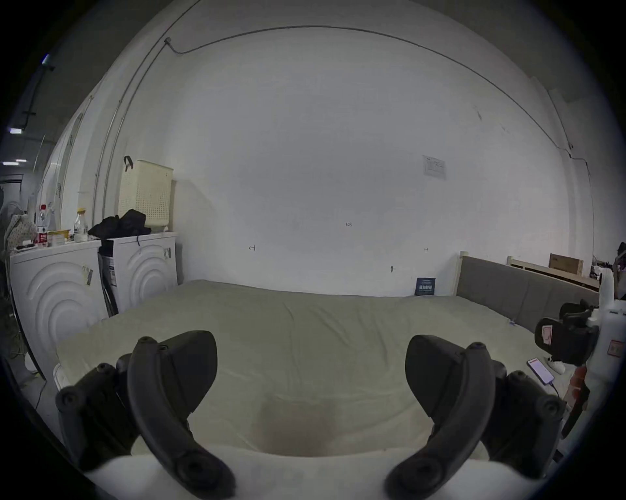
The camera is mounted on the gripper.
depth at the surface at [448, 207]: 116.2 centimeters.
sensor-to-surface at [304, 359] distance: 51.6 centimeters.
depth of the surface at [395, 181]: 115.7 centimeters.
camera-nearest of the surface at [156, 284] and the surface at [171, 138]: The surface at [156, 284].
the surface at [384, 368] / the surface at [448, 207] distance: 128.5 centimeters.
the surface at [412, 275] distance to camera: 122.2 centimeters.
